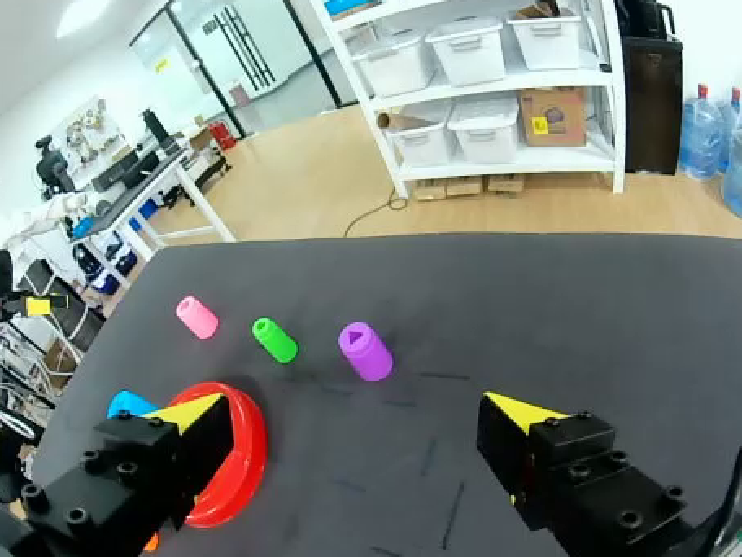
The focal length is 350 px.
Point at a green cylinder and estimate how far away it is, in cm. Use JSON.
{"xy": [267, 331], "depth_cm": 34.5}
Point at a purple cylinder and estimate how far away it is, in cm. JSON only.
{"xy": [362, 346], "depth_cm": 28.3}
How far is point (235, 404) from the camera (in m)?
0.33
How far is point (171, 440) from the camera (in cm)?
7.2
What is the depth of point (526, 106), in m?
1.23
